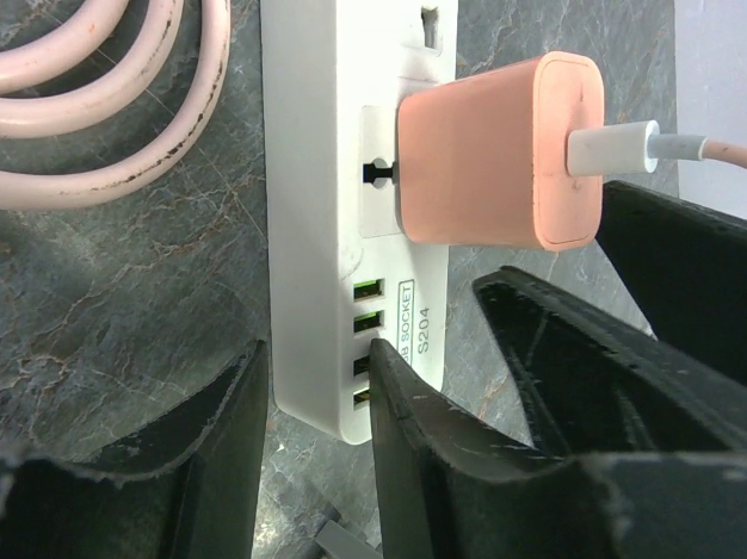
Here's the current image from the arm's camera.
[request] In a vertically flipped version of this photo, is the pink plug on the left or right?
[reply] right
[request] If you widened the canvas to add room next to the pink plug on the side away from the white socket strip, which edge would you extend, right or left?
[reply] right
